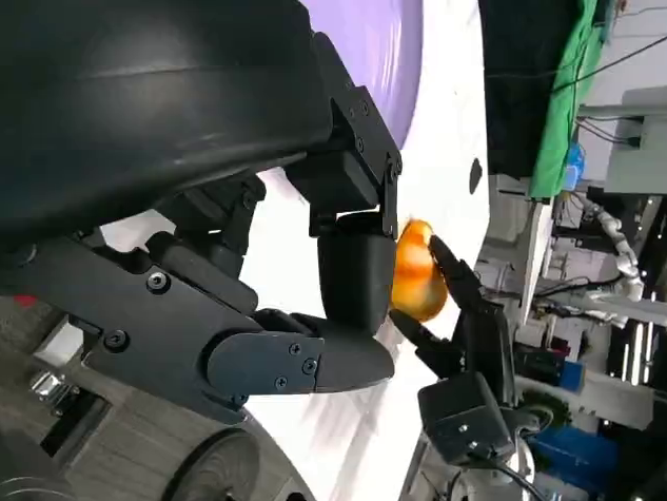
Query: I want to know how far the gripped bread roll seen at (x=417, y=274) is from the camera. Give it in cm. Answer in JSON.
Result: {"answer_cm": 39.2}
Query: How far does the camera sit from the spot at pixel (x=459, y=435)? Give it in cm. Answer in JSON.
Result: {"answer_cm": 29.4}
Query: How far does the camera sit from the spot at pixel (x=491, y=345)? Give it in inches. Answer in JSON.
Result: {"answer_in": 12.9}
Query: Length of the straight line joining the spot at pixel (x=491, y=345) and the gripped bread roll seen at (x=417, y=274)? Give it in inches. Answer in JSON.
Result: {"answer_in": 3.7}
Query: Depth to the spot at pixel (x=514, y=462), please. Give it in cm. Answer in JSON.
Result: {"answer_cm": 30.8}
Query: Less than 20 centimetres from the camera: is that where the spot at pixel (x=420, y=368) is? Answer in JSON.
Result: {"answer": false}
